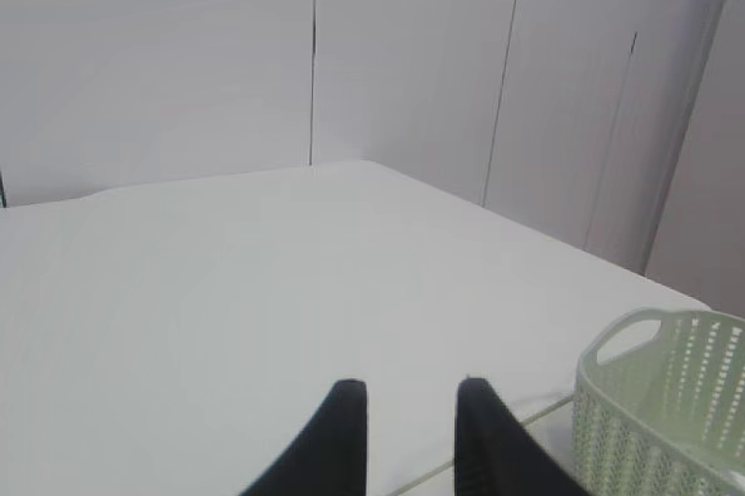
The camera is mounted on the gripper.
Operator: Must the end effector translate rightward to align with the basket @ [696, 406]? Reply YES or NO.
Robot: YES
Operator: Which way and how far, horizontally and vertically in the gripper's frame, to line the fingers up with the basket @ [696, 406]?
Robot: 187 millimetres right, then 159 millimetres down
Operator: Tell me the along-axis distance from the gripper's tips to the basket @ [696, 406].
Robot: Roughly 241 millimetres
